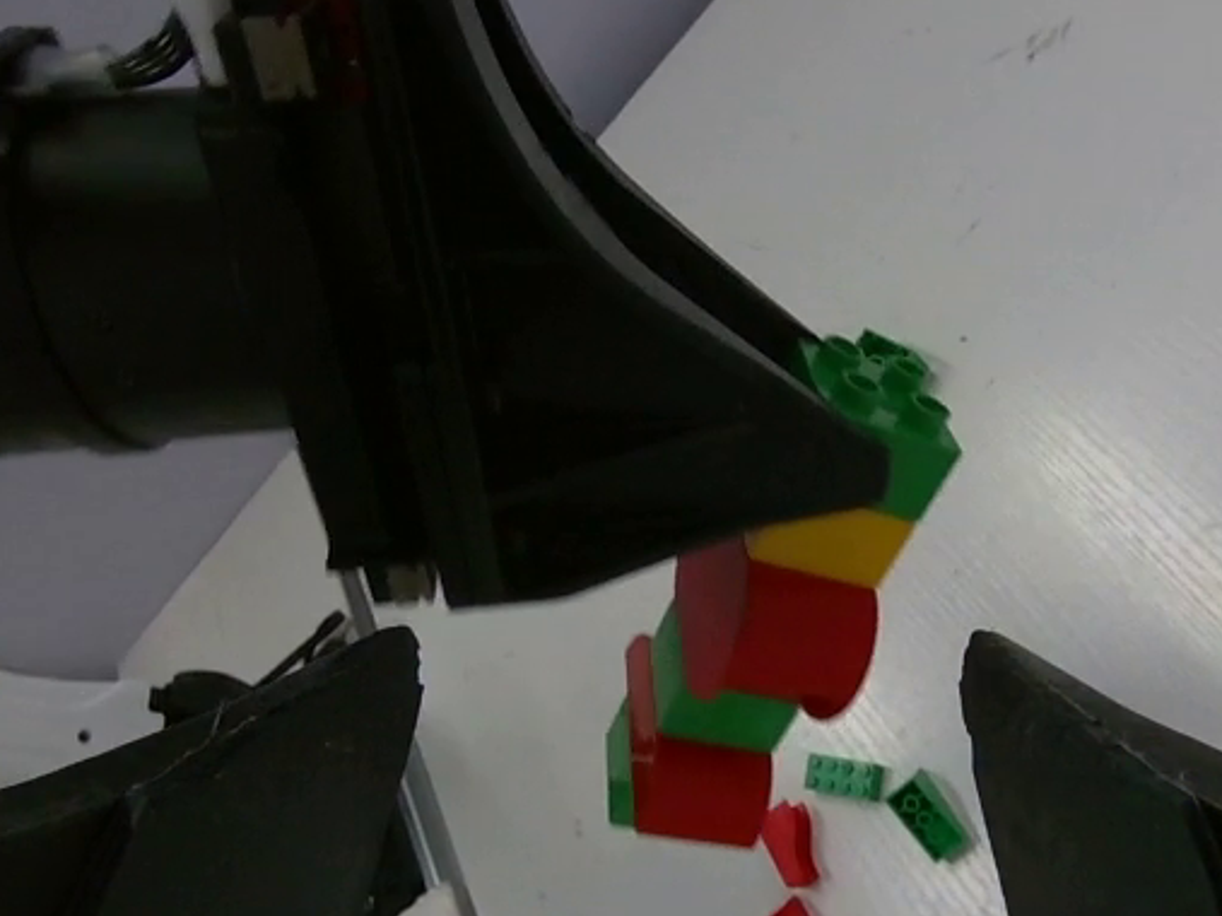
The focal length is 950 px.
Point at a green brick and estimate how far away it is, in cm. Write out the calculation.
Position in the image: (919, 803)
Endpoints: (906, 783), (958, 853)
Span in pixels = sqrt((958 - 906)^2 + (853 - 783)^2) = 87 px
Actual span: about 3.3 cm
Depth = focal length * actual span / span in pixels = 950 * 3.3 / 87 = 36.0 cm
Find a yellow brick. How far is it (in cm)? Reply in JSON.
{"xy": [849, 545], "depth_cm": 19.8}
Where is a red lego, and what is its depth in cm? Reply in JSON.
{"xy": [767, 630], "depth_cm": 20.0}
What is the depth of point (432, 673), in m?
0.595
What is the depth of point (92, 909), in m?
0.074
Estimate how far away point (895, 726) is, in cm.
40.6
